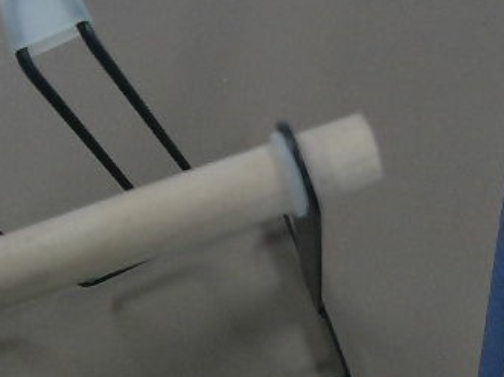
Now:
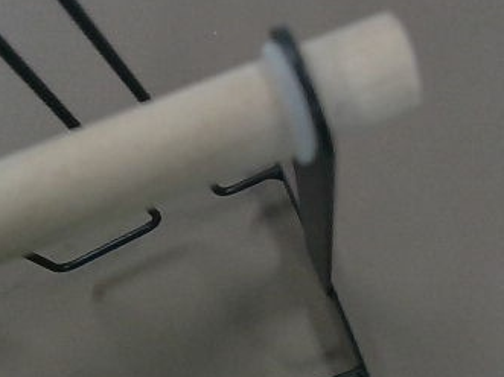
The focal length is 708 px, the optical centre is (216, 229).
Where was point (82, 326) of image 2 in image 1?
[103, 334]
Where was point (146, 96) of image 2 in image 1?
[164, 133]
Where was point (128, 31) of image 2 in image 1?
[149, 75]
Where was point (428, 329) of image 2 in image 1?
[406, 345]
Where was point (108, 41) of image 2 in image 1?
[131, 84]
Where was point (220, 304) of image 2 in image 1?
[224, 319]
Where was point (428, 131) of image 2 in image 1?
[410, 172]
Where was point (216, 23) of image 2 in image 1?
[227, 71]
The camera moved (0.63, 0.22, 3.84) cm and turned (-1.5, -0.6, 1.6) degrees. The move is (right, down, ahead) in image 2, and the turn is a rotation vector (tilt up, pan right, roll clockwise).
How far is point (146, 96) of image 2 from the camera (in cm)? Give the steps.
In image 1: (164, 133)
Lens distortion: small
With the camera's turn undone = (164, 133) rotated by (1.5, 0.6, -1.6) degrees = (168, 116)
Disparity in x = 168 - 146 = 22 px
Pixels from centre = 168 - 216 = -48 px
Depth = (focal length * move right - pixels from centre * move ahead) / disparity = (708 * 0.63 - (-48) * 3.84) / 22 = (446.04 - (-184.32)) / 22 = 630.36 / 22 = 28.7 cm
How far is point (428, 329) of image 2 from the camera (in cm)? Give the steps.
In image 1: (406, 345)
Lens distortion: small
With the camera's turn undone = (406, 345) rotated by (1.5, 0.6, -1.6) degrees = (416, 321)
Disparity in x = 416 - 428 = -12 px
Pixels from centre = 416 - 216 = 200 px
Depth = (focal length * move right - pixels from centre * move ahead) / disparity = (708 * 0.63 - 200 * 3.84) / (-12) = (446.04 - 768) / (-12) = -321.96 / (-12) = 26.8 cm
